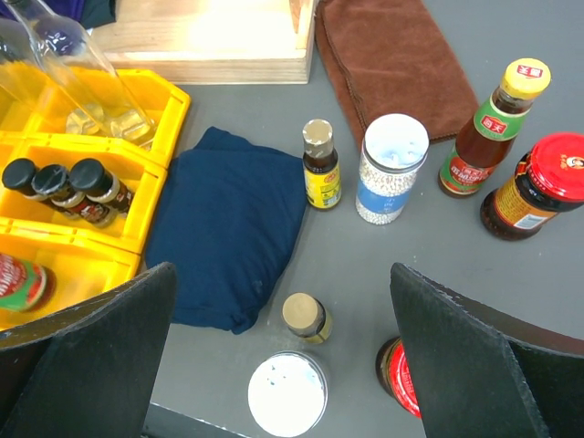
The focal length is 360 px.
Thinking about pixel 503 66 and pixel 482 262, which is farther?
pixel 503 66

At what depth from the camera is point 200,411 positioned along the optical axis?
40.1 cm

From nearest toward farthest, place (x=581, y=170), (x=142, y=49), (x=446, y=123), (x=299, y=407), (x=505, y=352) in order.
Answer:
(x=505, y=352)
(x=299, y=407)
(x=581, y=170)
(x=446, y=123)
(x=142, y=49)

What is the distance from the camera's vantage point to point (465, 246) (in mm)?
425

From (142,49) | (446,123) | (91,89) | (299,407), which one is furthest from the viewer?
(142,49)

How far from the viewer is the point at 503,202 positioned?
1.226 feet

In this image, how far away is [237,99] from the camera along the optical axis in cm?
54.3

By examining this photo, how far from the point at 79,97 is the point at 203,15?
311mm

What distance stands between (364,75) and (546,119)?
0.248 metres

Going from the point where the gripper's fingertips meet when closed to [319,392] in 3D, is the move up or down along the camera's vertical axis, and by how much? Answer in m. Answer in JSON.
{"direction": "down", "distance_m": 0.103}

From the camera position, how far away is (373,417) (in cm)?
37.7

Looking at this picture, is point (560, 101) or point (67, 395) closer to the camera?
point (67, 395)

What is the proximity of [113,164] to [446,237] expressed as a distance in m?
0.439

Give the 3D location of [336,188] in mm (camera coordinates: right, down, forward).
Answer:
(51, -39, 415)

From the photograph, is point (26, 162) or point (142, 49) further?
point (142, 49)

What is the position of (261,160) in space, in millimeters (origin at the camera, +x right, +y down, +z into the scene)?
(-40, -81, 471)

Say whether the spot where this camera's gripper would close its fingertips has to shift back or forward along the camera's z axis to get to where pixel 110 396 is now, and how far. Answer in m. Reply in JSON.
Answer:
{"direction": "back", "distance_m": 0.056}

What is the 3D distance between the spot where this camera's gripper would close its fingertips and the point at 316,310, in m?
0.136

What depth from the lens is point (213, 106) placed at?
545 millimetres

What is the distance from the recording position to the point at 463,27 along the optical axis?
538mm

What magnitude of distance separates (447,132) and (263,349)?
0.361 meters

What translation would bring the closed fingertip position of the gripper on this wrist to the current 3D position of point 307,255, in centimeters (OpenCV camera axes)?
(2.3, 2.1, 29.7)

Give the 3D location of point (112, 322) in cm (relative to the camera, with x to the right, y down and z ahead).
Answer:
(-4.7, 2.6, 9.4)

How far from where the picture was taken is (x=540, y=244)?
0.415 metres

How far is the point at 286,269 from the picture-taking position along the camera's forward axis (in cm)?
44.3

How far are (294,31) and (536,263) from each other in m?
0.479

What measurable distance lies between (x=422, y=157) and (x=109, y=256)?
1.220 ft
